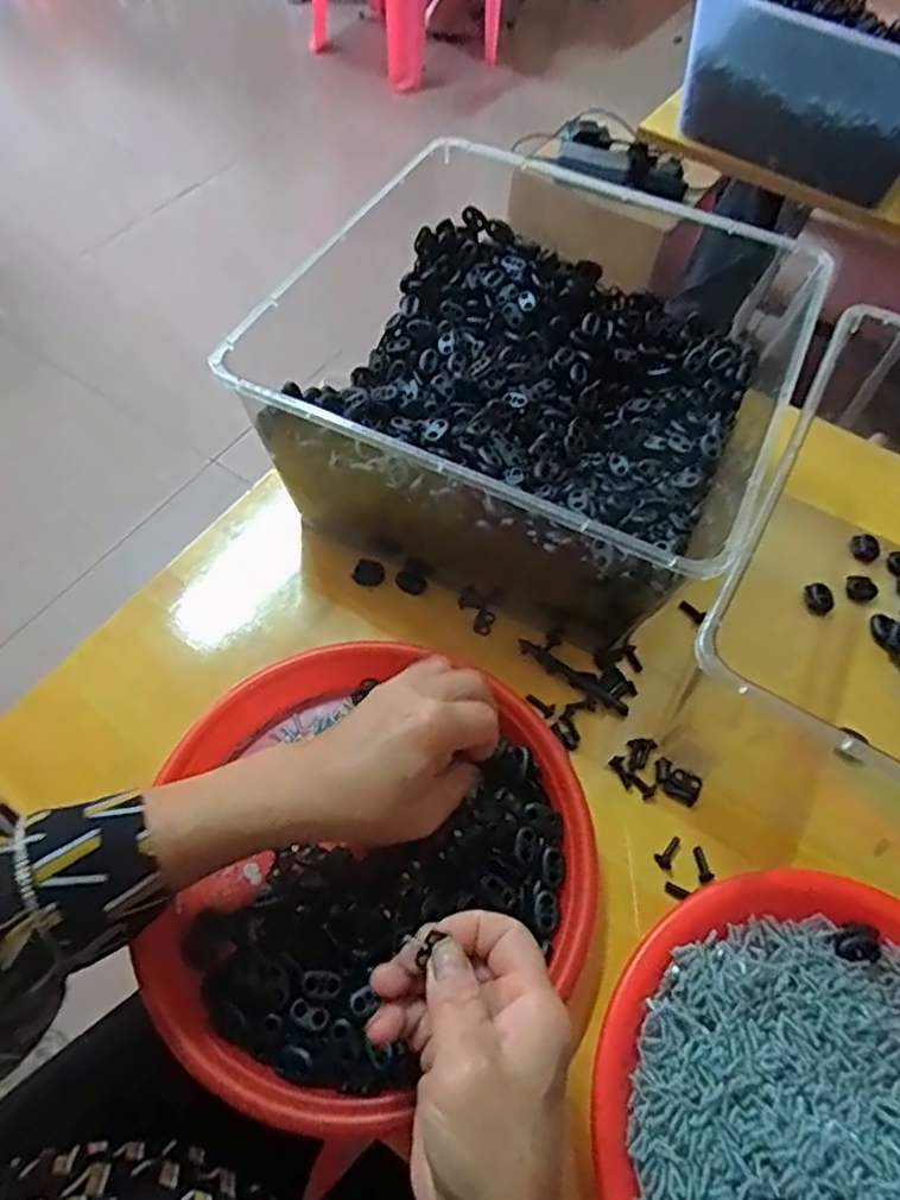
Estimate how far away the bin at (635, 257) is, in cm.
48.0
